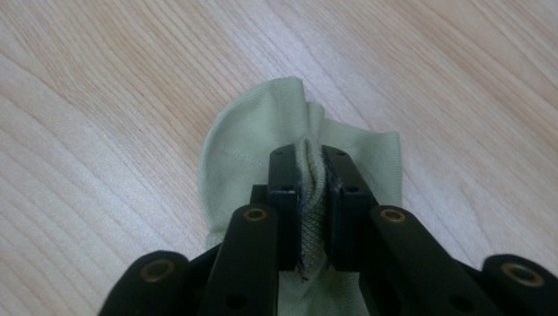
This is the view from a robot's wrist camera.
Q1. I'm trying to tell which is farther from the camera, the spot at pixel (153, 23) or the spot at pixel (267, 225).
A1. The spot at pixel (153, 23)

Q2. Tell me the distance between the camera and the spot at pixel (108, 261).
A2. 10.9 cm

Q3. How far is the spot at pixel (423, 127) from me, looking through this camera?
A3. 11.9 cm

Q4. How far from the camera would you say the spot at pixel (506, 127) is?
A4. 12.1 cm

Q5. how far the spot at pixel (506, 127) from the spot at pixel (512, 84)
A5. 1.9 cm

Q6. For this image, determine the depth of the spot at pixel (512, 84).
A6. 12.3 cm

